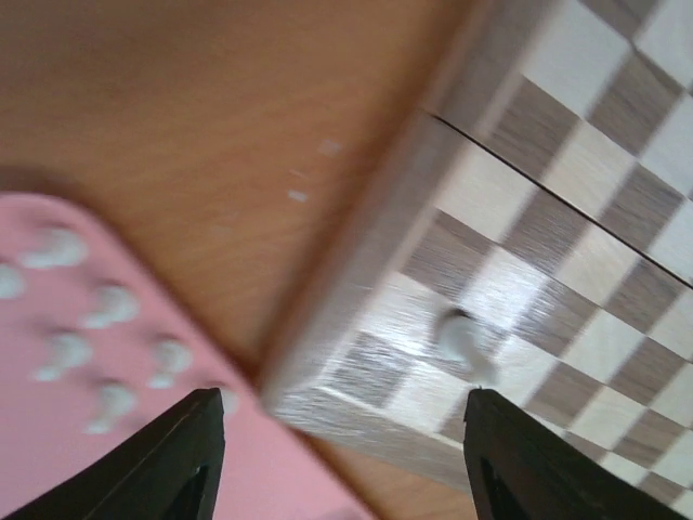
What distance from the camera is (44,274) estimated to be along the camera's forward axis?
0.179 meters

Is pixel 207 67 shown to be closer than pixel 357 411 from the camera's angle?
Yes

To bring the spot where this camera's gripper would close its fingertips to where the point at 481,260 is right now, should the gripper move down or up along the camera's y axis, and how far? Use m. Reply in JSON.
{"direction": "up", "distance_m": 0.035}

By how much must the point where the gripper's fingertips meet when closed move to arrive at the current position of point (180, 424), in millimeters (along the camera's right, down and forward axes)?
(-29, -6, -21)

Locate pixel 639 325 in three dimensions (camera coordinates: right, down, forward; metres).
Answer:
(0.136, 0.029, 0.192)

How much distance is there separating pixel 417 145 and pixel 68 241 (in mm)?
144

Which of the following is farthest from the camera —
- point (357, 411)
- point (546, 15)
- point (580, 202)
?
point (357, 411)

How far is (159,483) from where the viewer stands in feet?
0.212

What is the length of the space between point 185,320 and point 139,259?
33 millimetres

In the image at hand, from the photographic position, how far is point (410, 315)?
179mm

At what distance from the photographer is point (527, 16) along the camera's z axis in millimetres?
147

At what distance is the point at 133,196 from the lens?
6.93 inches

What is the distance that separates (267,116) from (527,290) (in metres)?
0.131

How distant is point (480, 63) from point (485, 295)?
0.090 m

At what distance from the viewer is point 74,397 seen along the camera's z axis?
0.198 m

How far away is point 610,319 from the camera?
0.622 feet

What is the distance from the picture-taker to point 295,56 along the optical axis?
16.6 cm

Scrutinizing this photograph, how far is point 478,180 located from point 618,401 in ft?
0.450

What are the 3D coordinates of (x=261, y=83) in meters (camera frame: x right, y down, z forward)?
(-0.032, -0.071, 0.168)

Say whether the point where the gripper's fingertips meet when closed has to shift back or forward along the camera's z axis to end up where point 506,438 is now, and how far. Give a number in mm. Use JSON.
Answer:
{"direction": "back", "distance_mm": 24}

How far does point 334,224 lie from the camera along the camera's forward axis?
18.9 cm

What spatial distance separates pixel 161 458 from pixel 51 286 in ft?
0.502

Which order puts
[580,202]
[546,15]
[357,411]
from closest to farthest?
[546,15] → [580,202] → [357,411]

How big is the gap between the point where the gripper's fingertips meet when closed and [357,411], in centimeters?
10.2

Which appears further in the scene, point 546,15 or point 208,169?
point 208,169

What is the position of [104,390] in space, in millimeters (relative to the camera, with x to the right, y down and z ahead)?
(-111, 60, 196)
